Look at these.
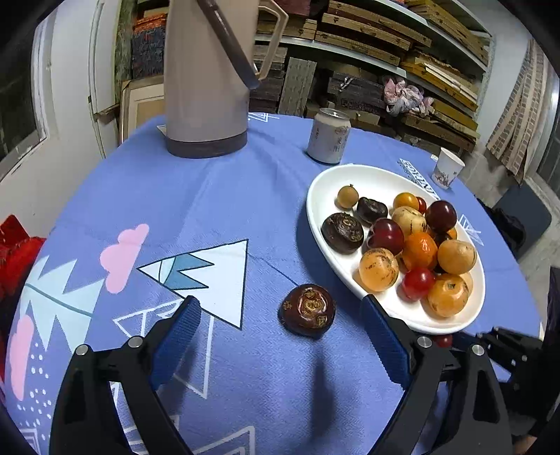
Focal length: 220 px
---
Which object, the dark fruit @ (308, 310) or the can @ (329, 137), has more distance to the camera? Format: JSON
{"value": "can"}
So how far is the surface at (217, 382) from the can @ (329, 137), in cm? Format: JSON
{"value_cm": 35.2}
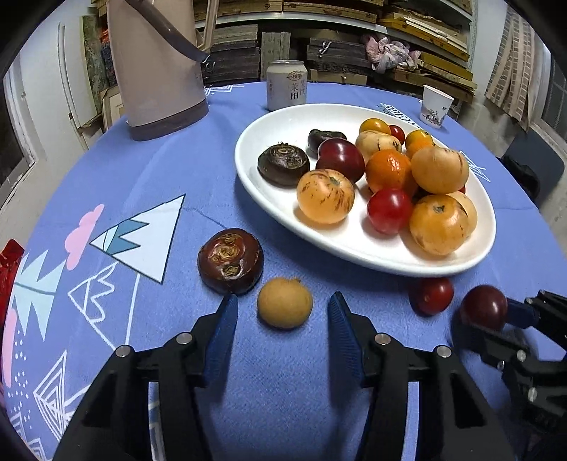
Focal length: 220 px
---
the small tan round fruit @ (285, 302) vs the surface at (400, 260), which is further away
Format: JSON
{"value": "surface at (400, 260)"}
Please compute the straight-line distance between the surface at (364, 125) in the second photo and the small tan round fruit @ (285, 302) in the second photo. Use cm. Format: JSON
{"value_cm": 20.8}
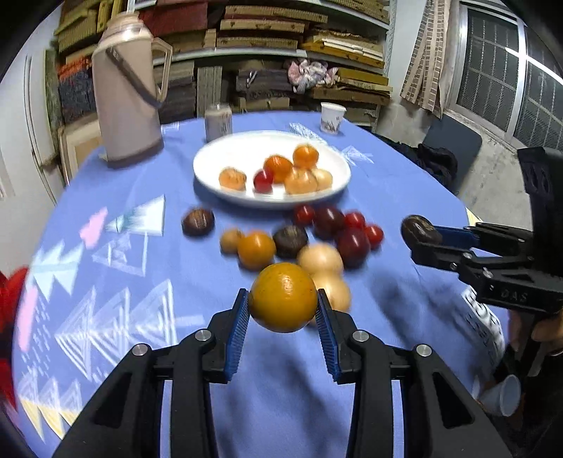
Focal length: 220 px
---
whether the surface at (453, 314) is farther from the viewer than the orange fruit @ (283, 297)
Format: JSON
{"value": true}
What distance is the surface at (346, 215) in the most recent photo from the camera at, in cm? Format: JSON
{"value_cm": 26.6}
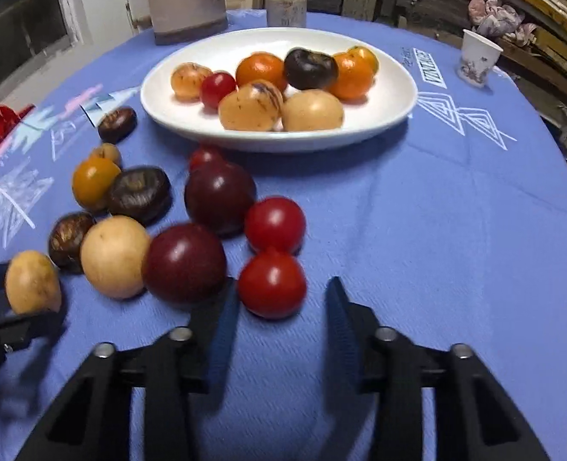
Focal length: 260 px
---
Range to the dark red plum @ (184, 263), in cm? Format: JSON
{"value_cm": 10.0}
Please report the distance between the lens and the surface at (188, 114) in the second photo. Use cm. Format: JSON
{"value_cm": 29.1}
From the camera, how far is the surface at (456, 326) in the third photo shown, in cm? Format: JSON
{"value_cm": 17.6}
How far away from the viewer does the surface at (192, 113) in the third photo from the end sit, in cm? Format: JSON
{"value_cm": 29.6}
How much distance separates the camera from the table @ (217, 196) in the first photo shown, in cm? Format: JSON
{"value_cm": 25.5}
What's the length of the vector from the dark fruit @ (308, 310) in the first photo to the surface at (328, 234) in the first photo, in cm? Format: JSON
{"value_cm": 8.0}
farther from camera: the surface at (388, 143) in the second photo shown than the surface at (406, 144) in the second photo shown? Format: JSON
{"value": false}
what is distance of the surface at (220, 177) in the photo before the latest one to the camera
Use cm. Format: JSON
{"value_cm": 28.4}
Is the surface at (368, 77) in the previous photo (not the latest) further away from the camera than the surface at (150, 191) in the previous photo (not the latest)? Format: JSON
{"value": true}
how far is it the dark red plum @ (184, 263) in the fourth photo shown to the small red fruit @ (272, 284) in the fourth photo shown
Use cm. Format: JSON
{"value_cm": 3.7}
